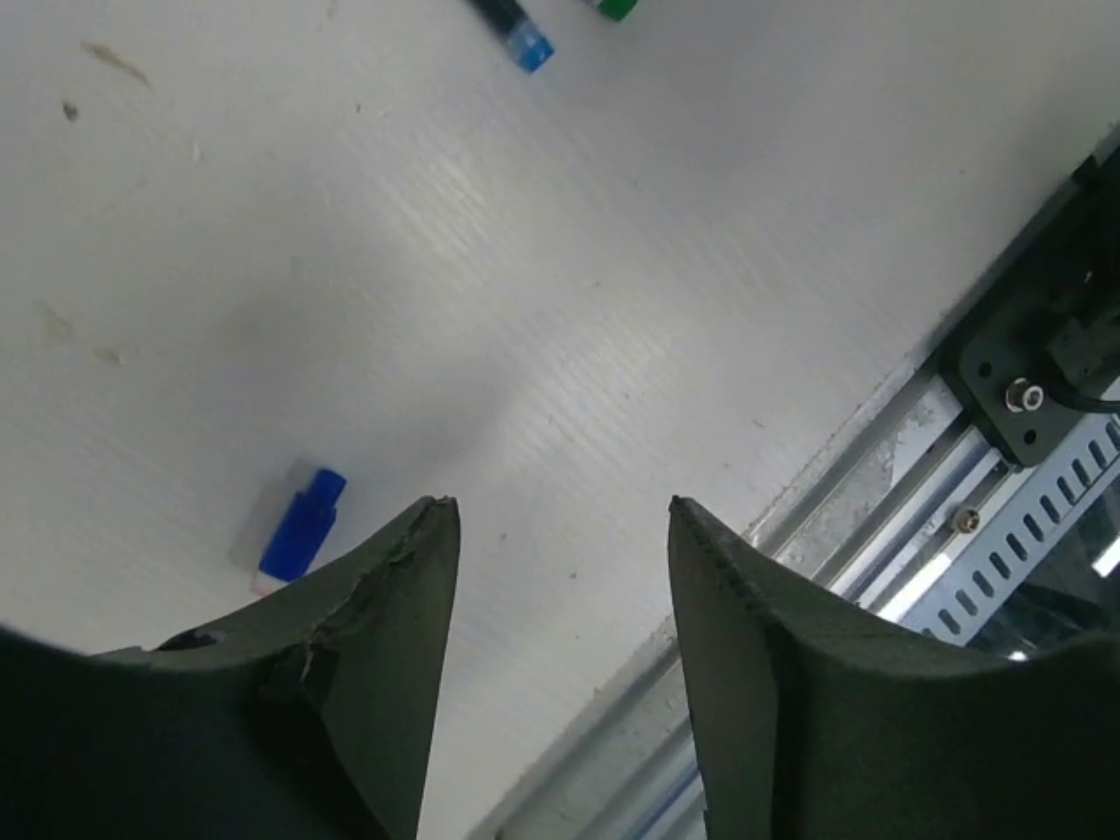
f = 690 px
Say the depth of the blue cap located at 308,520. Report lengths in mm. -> 197 mm
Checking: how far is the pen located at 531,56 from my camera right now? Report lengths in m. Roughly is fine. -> 0.19 m
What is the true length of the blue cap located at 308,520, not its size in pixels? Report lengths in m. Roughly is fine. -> 0.03 m
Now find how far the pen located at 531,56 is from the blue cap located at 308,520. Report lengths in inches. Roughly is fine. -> 6 in
